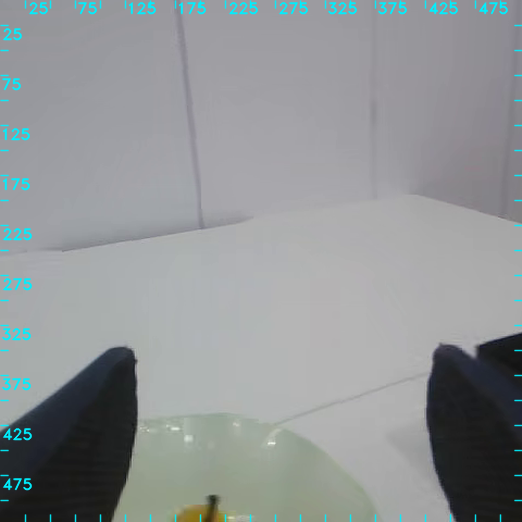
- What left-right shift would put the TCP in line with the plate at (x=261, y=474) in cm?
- Left: 0.9 cm
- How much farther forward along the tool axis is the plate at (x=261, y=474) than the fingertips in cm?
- Approx. 16.8 cm
